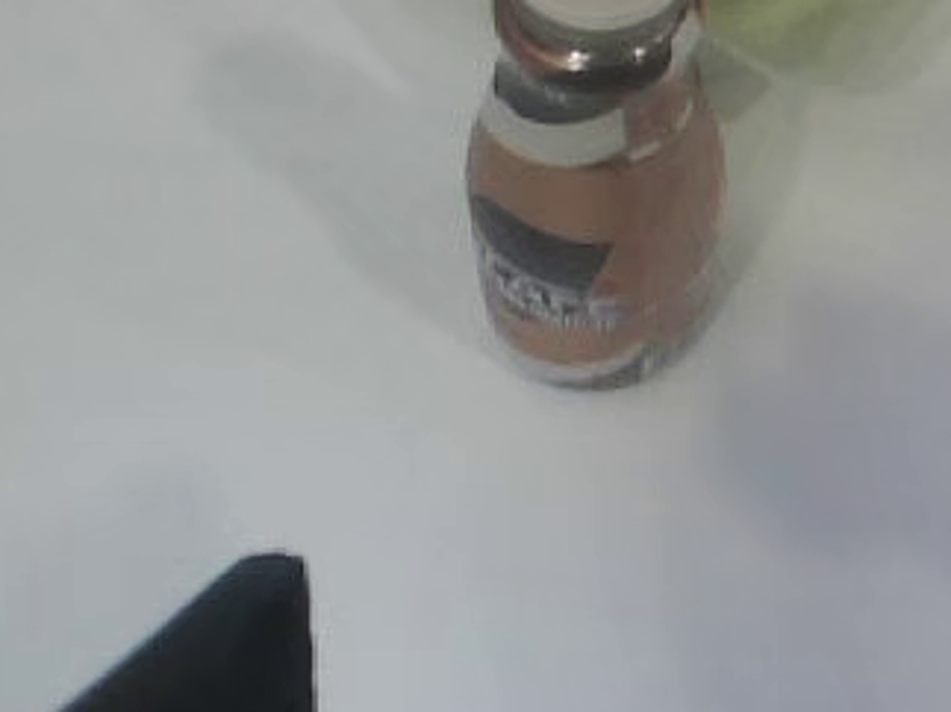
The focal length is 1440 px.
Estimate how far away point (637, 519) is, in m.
0.358
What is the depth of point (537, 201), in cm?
28.9
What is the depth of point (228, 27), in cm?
41.7
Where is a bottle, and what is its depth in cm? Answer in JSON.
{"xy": [596, 151], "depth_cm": 27.4}
